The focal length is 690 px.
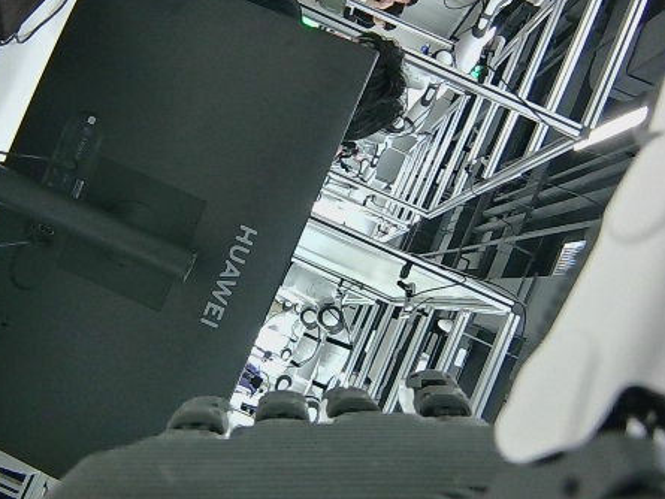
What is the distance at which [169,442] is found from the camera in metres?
0.10

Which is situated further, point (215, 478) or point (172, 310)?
point (172, 310)

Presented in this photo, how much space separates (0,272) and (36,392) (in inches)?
5.10

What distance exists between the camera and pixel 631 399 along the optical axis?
7.3 cm

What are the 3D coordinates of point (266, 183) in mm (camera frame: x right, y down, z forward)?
(-66, -67, 690)

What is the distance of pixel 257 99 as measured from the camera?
693mm

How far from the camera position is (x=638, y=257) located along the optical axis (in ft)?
0.25

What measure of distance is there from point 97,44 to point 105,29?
1.8 centimetres

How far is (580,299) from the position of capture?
0.08m

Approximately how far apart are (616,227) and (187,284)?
63.3cm

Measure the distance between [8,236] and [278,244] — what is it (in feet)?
0.93

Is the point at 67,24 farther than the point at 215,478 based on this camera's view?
Yes

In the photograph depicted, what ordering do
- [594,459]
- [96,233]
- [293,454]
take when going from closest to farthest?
[594,459]
[293,454]
[96,233]

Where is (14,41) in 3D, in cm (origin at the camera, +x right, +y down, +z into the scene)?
(-38.2, -25.0, 80.5)

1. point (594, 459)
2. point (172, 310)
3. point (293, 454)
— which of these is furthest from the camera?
point (172, 310)

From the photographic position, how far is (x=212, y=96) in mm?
694

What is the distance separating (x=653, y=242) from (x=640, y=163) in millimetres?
11

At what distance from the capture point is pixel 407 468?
91 mm

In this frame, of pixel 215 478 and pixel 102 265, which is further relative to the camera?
pixel 102 265

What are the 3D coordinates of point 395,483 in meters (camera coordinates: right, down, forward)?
(0.008, 0.029, 0.089)

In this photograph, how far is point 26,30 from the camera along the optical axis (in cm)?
81.7

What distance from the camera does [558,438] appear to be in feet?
0.25
